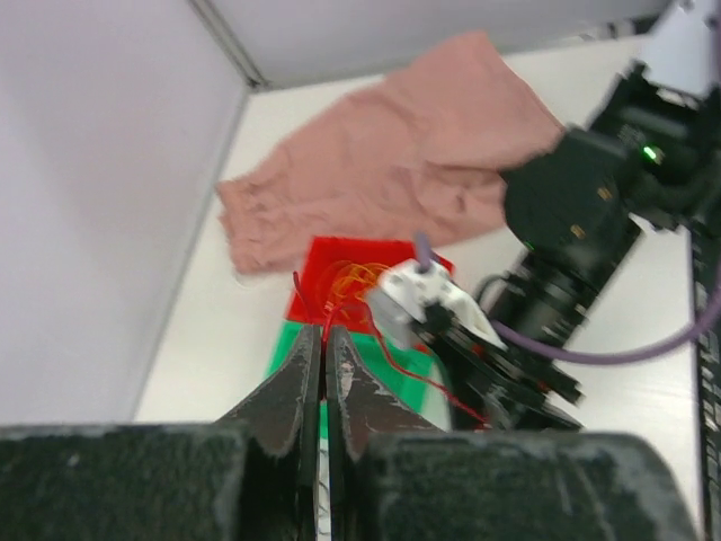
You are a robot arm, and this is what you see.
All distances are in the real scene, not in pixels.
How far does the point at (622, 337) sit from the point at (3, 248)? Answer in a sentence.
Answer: The straight-line distance between the point at (3, 248) and the point at (622, 337) is 0.721 m.
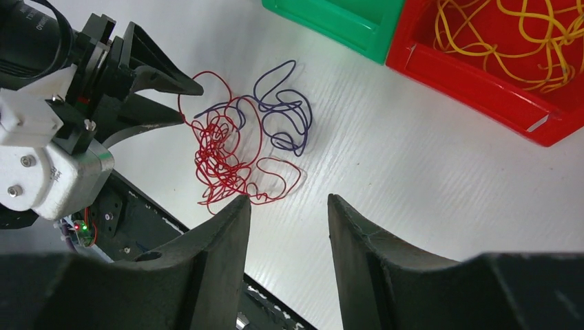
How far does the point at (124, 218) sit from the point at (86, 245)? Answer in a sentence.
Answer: The straight-line distance between the point at (86, 245) and the point at (124, 218) is 0.092 m.
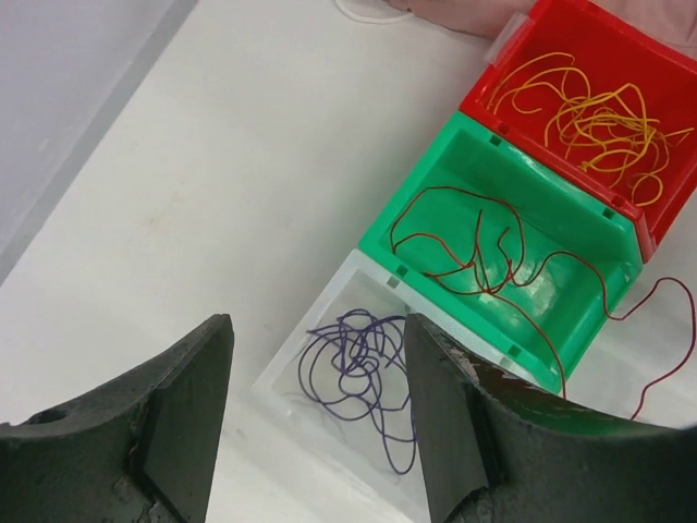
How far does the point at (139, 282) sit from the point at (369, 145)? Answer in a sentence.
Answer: The straight-line distance between the point at (369, 145) and the point at (139, 282) is 0.234 m.
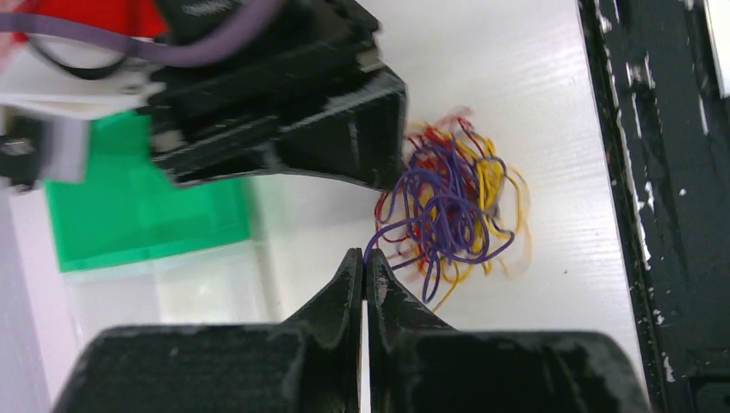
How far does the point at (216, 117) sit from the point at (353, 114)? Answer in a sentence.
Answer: The straight-line distance between the point at (353, 114) and the point at (216, 117) is 0.054 m.
